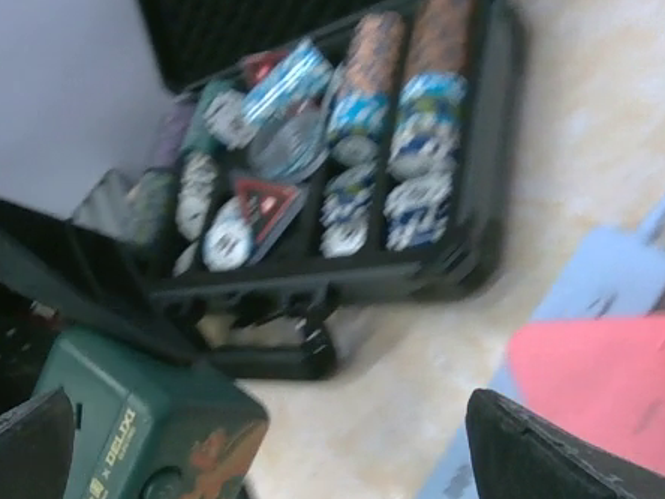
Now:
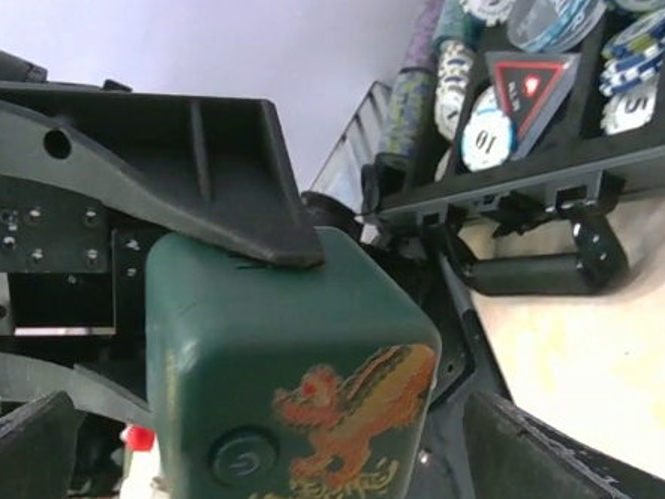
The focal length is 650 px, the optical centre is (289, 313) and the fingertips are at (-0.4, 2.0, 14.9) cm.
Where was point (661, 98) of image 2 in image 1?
[369, 233]
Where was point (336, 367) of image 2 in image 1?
[226, 430]
